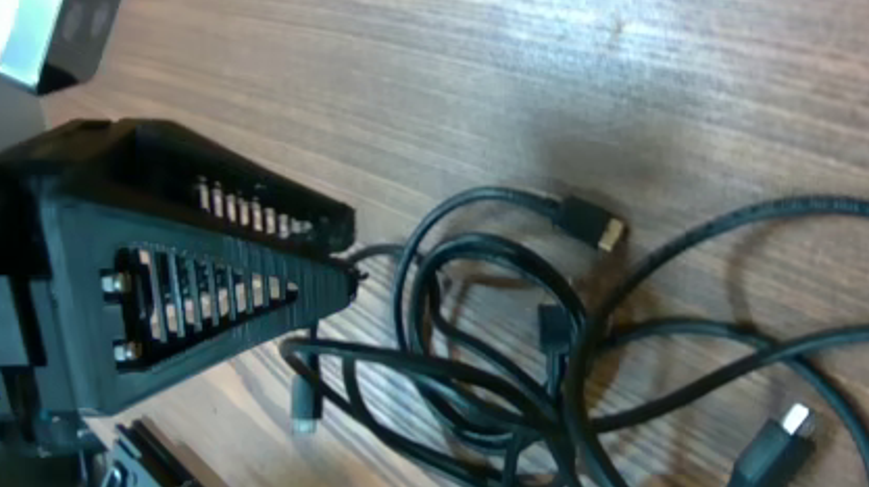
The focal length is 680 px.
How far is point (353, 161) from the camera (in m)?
0.36
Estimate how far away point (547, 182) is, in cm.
28.5
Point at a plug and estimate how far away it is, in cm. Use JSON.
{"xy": [584, 219], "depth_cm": 26.7}
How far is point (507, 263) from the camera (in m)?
0.29
